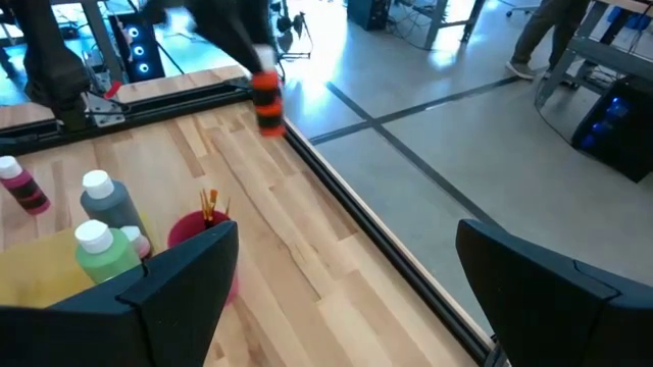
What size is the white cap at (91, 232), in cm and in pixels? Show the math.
True span ≈ 3.4 cm
Opposite edges: (86, 221), (101, 251)
Apparent span = sqrt((101 - 86)^2 + (251 - 221)^2) = 34 px
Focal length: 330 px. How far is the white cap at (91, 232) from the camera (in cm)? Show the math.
Distance from the camera = focal length * true span / apparent span = 330 * 3.4 / 34 = 33.0 cm
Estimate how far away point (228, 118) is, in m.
0.752
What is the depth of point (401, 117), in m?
2.364
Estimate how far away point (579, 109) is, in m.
2.660
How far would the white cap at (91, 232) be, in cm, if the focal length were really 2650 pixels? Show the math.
Distance from the camera = focal length * true span / apparent span = 2650 * 3.4 / 34 = 265.0 cm
